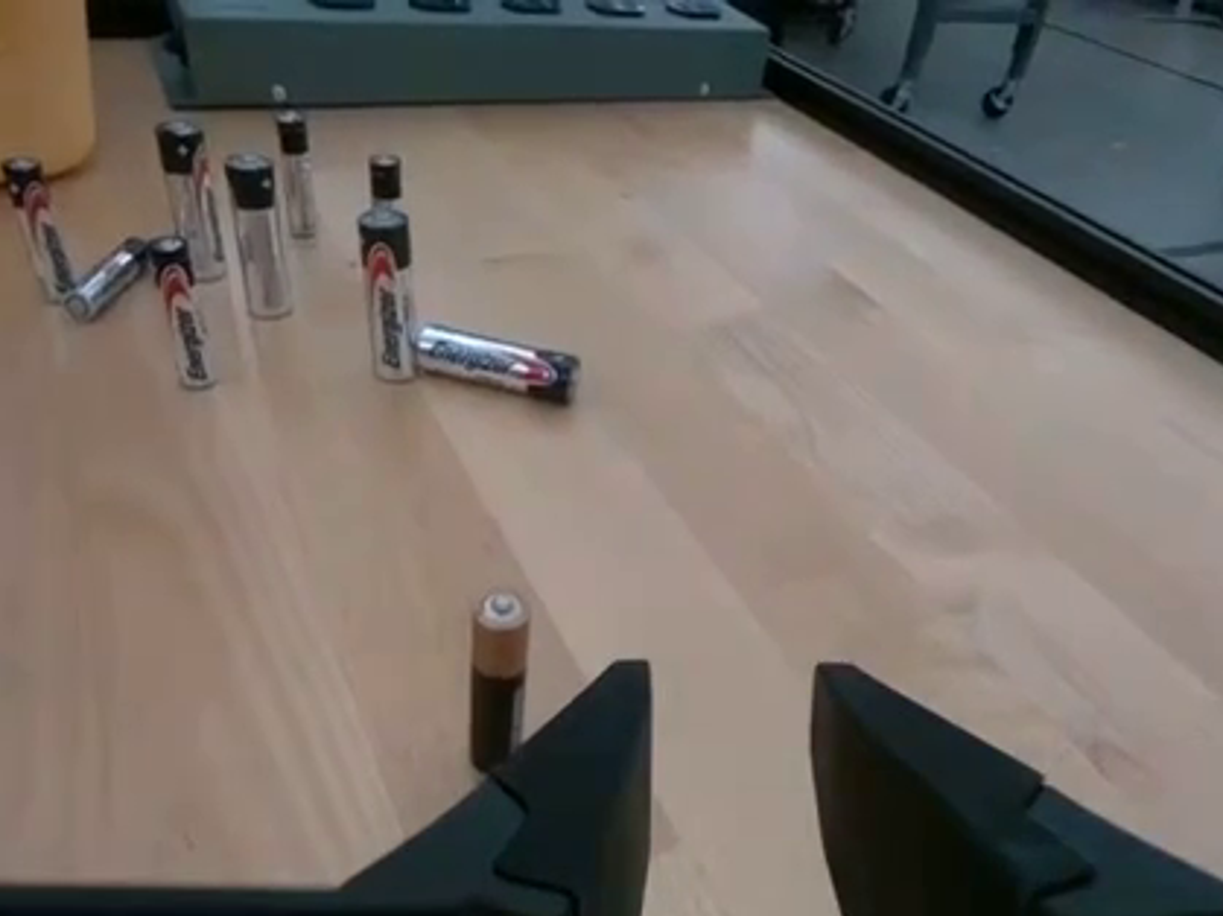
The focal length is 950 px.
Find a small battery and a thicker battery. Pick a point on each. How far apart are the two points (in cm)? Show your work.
Small battery: pixel (30, 193), depth ≈ 28.0 cm
Thicker battery: pixel (179, 135), depth ≈ 29.6 cm
Difference across the image ≈ 4.4 cm
Depth difference = 29.6 − 28.0 = 1.6 cm
Straight-line distance = √(difference across the image² + depth difference²) = √(4.4² + 1.6²) = 4.7 cm
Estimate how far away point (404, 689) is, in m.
0.202
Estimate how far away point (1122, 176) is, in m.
3.314
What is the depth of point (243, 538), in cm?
23.0
